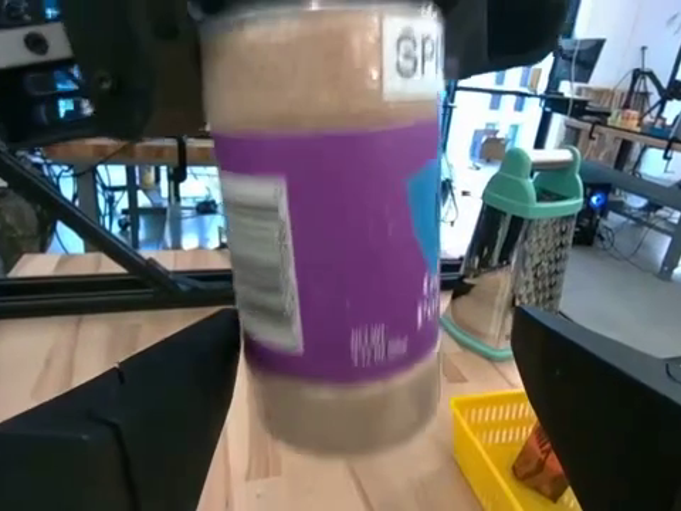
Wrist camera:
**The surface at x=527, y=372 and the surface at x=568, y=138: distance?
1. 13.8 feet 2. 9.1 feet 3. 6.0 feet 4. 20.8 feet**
1

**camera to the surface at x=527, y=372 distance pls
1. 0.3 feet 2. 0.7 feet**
1

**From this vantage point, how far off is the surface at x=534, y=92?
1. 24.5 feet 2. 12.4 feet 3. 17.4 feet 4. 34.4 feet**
2

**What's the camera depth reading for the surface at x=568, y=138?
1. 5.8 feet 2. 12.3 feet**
2

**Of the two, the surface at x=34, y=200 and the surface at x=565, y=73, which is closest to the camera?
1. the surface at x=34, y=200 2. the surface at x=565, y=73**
1

